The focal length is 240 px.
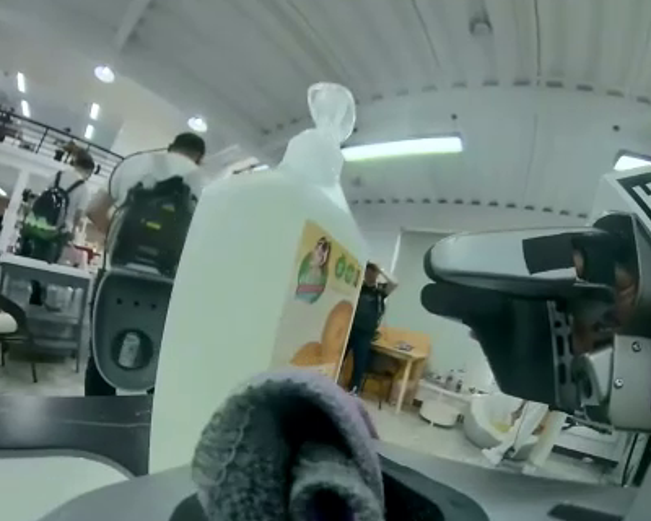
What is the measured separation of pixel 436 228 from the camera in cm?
377.1

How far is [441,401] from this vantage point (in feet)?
8.69

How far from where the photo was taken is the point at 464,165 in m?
2.74

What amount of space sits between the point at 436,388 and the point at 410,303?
1.39 metres

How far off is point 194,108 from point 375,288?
2.81 metres

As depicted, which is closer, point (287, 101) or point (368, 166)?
point (287, 101)

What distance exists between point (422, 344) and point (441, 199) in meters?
2.19

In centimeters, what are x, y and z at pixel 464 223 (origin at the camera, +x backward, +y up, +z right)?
(-354.9, 61.6, 208.8)

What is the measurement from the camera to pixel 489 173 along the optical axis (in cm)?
268.8

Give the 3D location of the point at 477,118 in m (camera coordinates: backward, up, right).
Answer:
(-2.021, 1.367, 1.375)

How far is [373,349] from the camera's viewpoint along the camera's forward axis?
9.781 feet

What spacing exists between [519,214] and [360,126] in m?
2.51

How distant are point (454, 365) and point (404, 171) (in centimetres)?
281.4

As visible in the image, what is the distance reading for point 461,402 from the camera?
251.5 centimetres

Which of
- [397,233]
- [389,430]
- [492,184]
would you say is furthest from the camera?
[397,233]

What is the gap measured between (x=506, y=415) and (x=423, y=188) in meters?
3.22

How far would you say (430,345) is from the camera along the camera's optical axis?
325.7 centimetres

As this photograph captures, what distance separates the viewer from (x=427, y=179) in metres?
3.31

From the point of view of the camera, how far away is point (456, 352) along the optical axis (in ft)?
10.54

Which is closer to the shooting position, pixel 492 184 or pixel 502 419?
pixel 502 419

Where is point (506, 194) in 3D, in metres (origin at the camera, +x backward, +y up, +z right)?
(-2.909, 0.963, 2.362)

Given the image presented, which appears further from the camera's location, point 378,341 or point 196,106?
point 378,341

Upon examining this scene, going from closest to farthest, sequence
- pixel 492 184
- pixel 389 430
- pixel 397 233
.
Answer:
pixel 389 430 → pixel 492 184 → pixel 397 233
